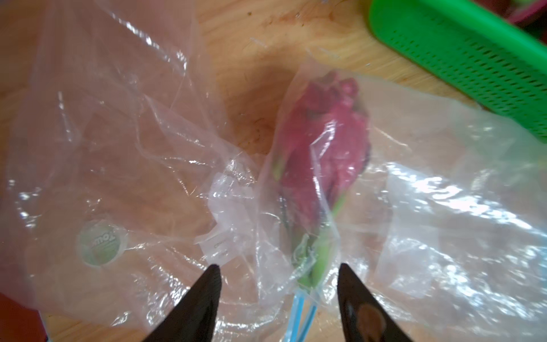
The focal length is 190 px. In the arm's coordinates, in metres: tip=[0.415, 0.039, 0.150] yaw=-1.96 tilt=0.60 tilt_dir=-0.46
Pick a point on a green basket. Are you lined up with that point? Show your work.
Green basket: at (485, 56)
Going straight down, the gripper lands at: (271, 227)
Gap right in the image ≈ 0.205 m
Gap up in the image ≈ 0.160 m
Image right, in the arm's axes = (cos(yaw), sin(yaw)) = (cos(-1.96), sin(-1.96)) = (-0.379, -0.925)
Image up, in the arm's axes = (-sin(yaw), cos(yaw)) = (0.925, -0.379)
Move = gap right * image right + gap up * image up = 0.205 * (-0.379, -0.925) + 0.160 * (0.925, -0.379) = (0.070, -0.250) m
New position = tip + move = (0.415, 0.039) + (0.070, -0.250) = (0.485, -0.211) m
Length of the move = sqrt(0.070^2 + (-0.250)^2) = 0.260 m
Lined up (within 0.02 m)? 0.260 >= 0.02, so no
